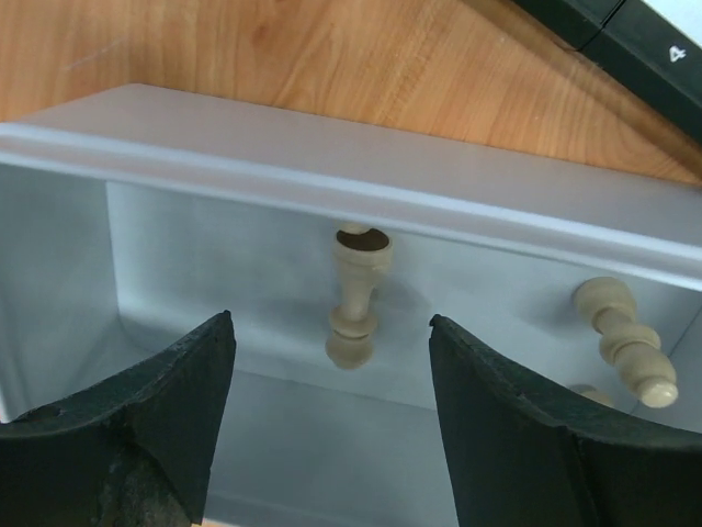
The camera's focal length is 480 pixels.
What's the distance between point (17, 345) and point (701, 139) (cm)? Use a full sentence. The distance of point (17, 345) from point (701, 139) is about 17.3 centimeters.
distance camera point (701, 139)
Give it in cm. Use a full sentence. Looking through the camera, point (701, 139) is about 11.3 centimeters away.
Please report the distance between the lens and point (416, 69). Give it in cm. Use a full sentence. The camera is separated from point (416, 69) by 12.5 centimeters.
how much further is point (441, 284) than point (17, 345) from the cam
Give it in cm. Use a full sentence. From the camera, point (441, 284) is more distant than point (17, 345) by 3.8 centimeters.
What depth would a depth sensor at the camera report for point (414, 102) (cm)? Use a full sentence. Seen from the camera, point (414, 102) lies at a depth of 12.9 centimeters.
